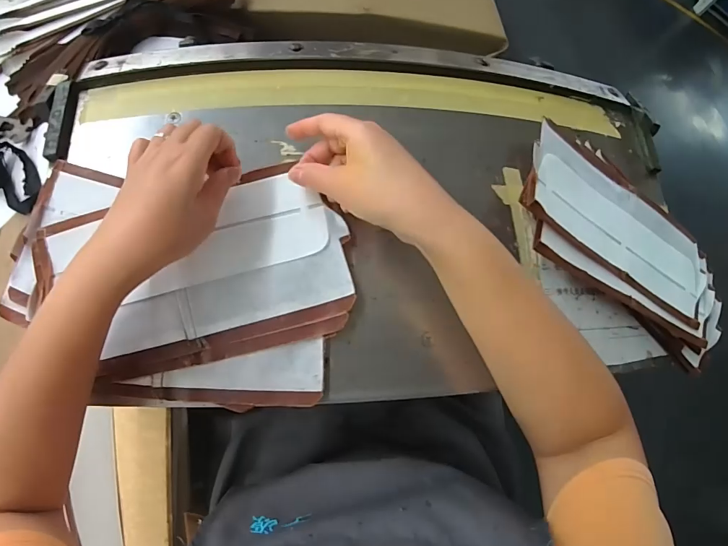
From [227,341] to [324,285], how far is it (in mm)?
79

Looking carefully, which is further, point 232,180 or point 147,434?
point 147,434

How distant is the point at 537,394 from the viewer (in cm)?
27.6

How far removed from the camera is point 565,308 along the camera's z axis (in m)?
0.365

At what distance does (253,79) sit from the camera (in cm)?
35.5

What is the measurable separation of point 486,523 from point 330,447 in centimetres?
27.7

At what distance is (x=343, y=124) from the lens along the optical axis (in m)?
0.287

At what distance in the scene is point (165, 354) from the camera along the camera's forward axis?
289mm

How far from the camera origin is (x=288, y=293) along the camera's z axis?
12.19 inches

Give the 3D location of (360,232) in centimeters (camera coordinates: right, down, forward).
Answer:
(-0.2, -3.1, 34.3)

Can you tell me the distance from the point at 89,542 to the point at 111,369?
0.829 feet

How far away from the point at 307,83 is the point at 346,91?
0.112 ft

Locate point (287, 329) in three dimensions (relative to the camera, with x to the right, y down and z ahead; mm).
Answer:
(-53, 39, 306)

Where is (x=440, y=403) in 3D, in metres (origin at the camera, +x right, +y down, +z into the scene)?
(0.091, 0.144, 0.486)

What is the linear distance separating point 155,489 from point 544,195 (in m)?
0.454

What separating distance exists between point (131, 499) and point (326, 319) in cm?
29.2

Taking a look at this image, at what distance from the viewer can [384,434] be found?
50.8 centimetres

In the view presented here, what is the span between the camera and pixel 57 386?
0.667 feet

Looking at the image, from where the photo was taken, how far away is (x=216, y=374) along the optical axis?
29.4cm
